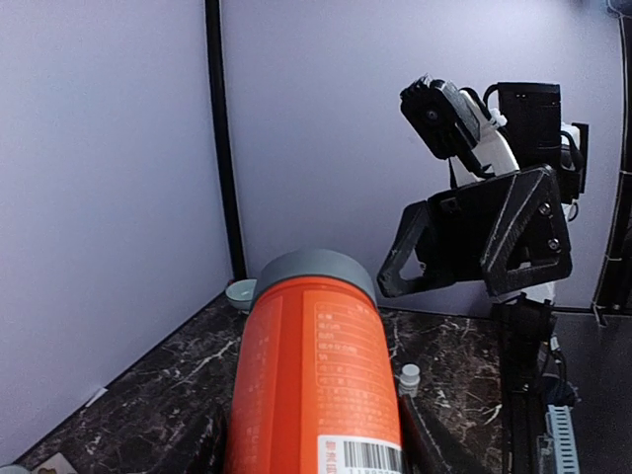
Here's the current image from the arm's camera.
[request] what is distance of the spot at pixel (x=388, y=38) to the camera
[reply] 64.0 centimetres
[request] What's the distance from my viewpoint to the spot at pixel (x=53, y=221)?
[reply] 48.1 centimetres
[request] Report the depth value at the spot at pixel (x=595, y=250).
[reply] 60.4 centimetres
